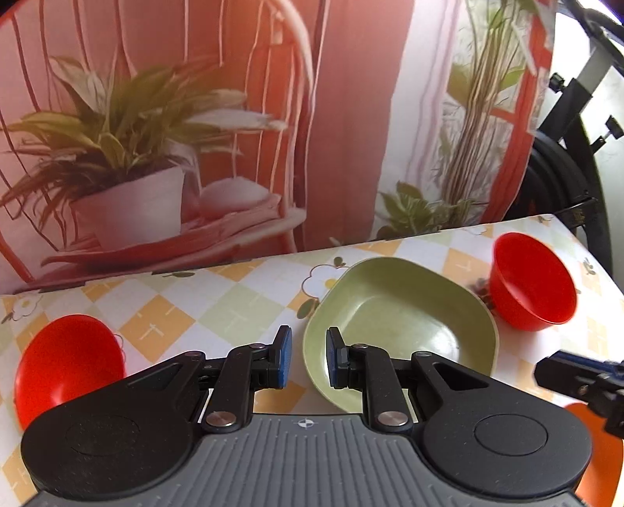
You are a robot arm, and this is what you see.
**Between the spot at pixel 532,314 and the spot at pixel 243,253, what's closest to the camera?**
spot at pixel 532,314

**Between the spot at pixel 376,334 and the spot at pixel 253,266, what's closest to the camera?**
spot at pixel 376,334

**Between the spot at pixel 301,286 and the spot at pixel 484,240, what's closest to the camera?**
spot at pixel 301,286

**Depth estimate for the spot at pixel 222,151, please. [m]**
0.291

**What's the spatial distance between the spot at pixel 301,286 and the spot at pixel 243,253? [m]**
0.149

